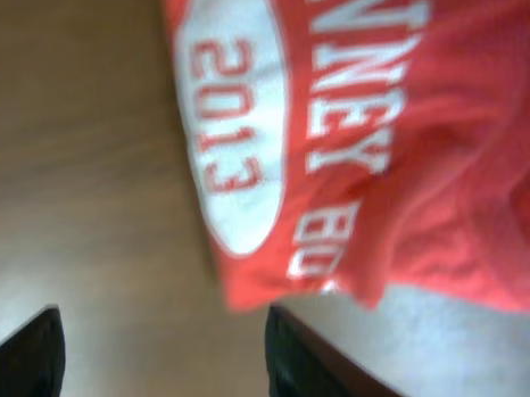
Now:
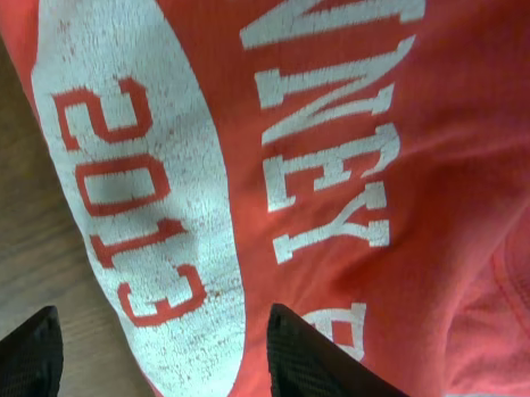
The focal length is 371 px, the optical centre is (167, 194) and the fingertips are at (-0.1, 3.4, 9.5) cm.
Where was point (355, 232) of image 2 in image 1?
[362, 159]
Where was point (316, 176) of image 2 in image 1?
[344, 117]
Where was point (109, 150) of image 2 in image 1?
[222, 80]
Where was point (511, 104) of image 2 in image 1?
[488, 89]
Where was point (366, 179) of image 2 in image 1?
[376, 124]
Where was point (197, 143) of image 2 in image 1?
[275, 83]
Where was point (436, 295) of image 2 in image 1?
[404, 205]
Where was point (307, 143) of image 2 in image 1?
[342, 94]
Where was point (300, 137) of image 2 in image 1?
[336, 89]
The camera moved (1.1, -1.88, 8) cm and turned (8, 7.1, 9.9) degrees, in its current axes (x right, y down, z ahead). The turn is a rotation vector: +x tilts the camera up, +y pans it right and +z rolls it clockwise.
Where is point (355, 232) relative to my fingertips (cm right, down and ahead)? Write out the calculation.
Same point in image 1: (362, 159)
Lens distortion: small
With the camera's turn undone = (362, 159) rotated by (-8, -7.1, -9.9) degrees = (302, 184)
Shift in x = 302 − 355 = -53 px
Pixels from centre = 302 − 167 = 135 px
Depth = (focal length × move right − pixels from centre × move ahead) / shift = (371 × 1.1 − 135 × 8) / (-53) = (408.1 − 1080) / (-53) = -671.9 / (-53) = 12.7 cm
Right of the camera = (x − centre x) × depth / focal length = (355 − 167) × 12.7 / 371 = 6.4 cm
Down from the camera = (y − centre y) × depth / focal length = (232 − 194) × 12.7 / 371 = 1.3 cm
Offset = (right, down, depth) − fingertips = (6.4, 1.3, 12.7) − (-0.1, 3.4, 9.5) = (6.5, -2.1, 3.2) cm
Between the fingers? no
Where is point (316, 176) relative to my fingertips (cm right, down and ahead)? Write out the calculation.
Same point in image 1: (344, 117)
Lens distortion: small
With the camera's turn undone = (344, 117) rotated by (-8, -7.1, -9.9) degrees = (277, 149)
Shift in x = 277 − 316 = -39 px
Pixels from centre = 277 − 167 = 110 px
Depth = (focal length × move right − pixels from centre × move ahead) / shift = (371 × 1.1 − 110 × 8) / (-39) = (408.1 − 880) / (-39) = -471.9 / (-39) = 12.1 cm
Right of the camera = (x − centre x) × depth / focal length = (316 − 167) × 12.1 / 371 = 4.9 cm
Down from the camera = (y − centre y) × depth / focal length = (176 − 194) × 12.1 / 371 = -0.6 cm
Offset = (right, down, depth) − fingertips = (4.9, -0.6, 12.1) − (-0.1, 3.4, 9.5) = (5.0, -4.0, 2.6) cm
Between the fingers? no
